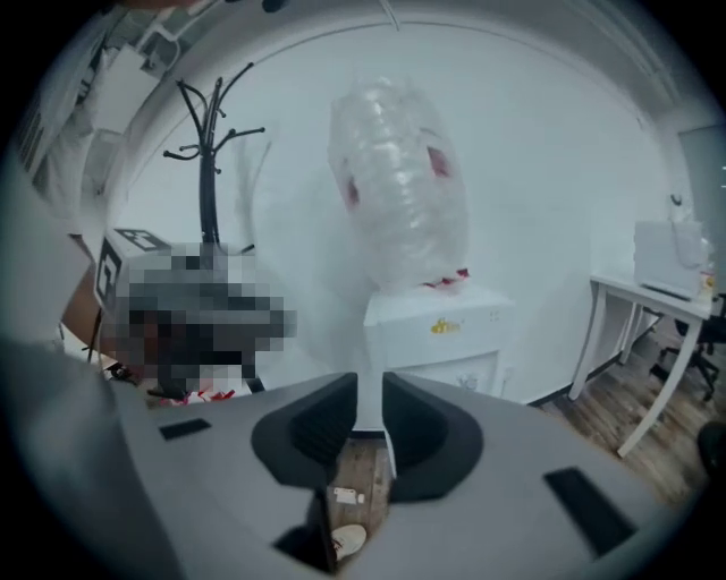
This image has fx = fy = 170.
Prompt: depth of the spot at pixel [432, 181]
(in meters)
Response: 0.287

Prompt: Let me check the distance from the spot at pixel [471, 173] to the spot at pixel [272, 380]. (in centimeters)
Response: 121.1

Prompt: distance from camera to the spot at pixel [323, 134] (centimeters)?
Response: 47.7

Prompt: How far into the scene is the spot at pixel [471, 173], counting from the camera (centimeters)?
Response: 46.1

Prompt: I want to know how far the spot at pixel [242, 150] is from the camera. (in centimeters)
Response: 51.9

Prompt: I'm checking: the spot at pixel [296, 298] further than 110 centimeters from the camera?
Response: No

